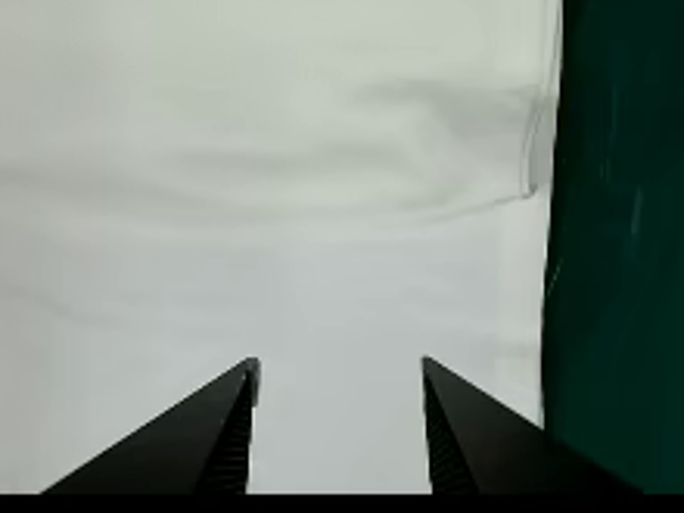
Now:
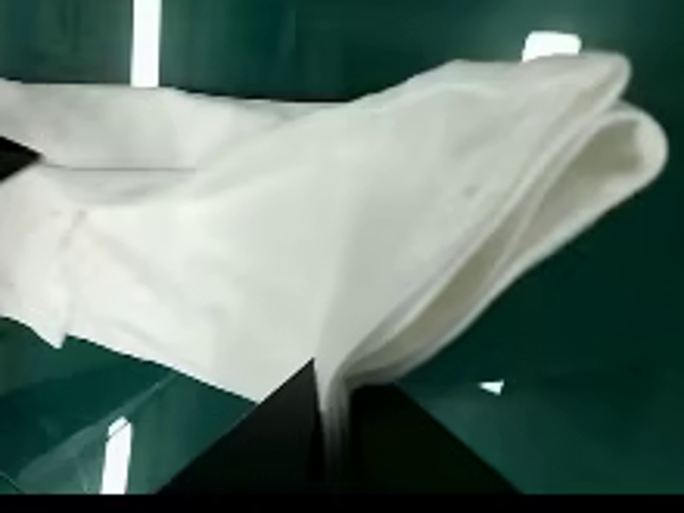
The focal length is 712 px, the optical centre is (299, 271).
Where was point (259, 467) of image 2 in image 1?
on the gripper
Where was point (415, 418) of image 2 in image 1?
on the gripper
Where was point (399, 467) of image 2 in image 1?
on the gripper
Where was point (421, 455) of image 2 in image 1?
on the gripper
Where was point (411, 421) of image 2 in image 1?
on the gripper
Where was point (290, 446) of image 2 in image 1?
on the gripper
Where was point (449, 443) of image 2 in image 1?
on the gripper
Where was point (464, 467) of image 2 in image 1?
on the gripper
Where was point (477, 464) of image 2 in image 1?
on the gripper
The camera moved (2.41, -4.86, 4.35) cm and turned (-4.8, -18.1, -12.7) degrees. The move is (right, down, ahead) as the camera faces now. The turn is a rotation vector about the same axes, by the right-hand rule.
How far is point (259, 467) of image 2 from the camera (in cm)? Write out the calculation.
Match in image 1: it moves with the camera, so can't triangulate
Depth by eye ~ 11.1 cm
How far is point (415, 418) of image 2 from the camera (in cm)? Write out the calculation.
Match in image 1: it moves with the camera, so can't triangulate
Depth by eye ~ 13.2 cm
